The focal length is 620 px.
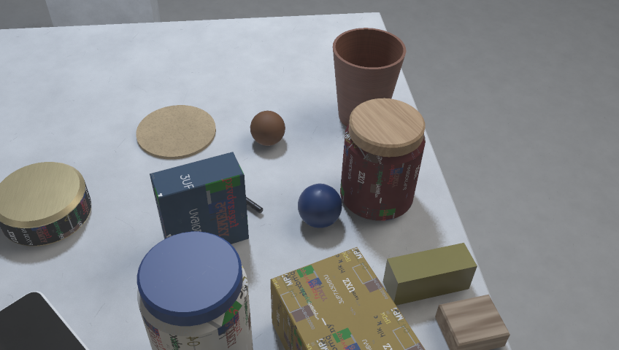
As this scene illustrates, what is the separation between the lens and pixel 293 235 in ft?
1.95

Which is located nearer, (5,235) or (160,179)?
(160,179)

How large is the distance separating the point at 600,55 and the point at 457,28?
1.753ft

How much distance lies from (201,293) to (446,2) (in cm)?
238.6

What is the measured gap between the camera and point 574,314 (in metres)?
1.50

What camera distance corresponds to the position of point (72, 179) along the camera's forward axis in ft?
1.94

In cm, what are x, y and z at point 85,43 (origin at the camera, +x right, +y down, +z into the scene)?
(-29.6, -17.5, 81.6)

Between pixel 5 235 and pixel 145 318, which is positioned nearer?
pixel 145 318

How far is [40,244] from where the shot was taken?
57.2 cm

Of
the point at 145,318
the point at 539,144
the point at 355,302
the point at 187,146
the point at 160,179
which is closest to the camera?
the point at 145,318

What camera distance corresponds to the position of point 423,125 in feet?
1.82

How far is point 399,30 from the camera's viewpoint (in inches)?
94.03

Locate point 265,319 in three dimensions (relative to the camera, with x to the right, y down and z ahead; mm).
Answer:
(-38, 124, 528)

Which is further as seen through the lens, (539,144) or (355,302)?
(539,144)

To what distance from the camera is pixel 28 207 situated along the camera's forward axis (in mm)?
565

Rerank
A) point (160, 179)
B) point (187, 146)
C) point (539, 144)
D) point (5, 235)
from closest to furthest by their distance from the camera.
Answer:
point (160, 179) → point (5, 235) → point (187, 146) → point (539, 144)

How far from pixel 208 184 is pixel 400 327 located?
0.20 m

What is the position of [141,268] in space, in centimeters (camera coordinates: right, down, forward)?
(-10.8, 6.1, 39.7)

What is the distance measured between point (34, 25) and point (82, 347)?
7.119ft

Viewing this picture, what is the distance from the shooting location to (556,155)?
190.4 centimetres

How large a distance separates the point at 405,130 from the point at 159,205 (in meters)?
0.22

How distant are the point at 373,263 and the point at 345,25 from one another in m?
0.41

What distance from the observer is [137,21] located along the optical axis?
69.04 inches
